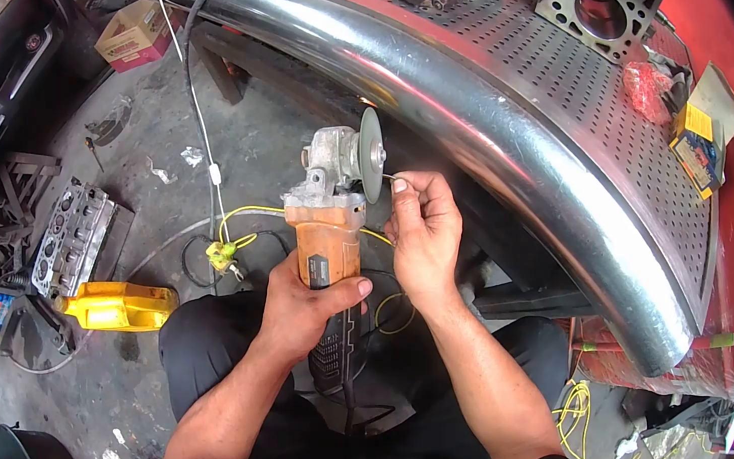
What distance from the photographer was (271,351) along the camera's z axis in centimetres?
25.9

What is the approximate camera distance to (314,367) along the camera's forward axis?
0.314 m

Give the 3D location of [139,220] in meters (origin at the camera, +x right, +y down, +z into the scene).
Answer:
(-0.760, -0.038, 0.840)

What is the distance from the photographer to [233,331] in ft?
1.063

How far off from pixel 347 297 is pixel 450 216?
0.118m

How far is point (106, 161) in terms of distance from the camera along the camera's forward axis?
3.011ft

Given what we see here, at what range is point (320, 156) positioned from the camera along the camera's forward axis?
246 mm

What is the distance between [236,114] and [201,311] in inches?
31.87

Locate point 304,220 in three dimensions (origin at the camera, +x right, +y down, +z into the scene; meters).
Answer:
(-0.052, -0.008, 0.257)

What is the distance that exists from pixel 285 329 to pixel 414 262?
0.130m

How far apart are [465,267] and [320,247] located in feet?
1.894

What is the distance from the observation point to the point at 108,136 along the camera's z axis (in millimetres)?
924

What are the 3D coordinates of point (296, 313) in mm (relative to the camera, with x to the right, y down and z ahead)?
(-61, 74, 260)

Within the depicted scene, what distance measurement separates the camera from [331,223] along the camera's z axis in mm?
252

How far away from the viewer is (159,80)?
100.8 cm

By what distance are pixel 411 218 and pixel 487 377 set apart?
0.587 feet

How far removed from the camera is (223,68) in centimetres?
90.1

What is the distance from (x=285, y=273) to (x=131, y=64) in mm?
1538
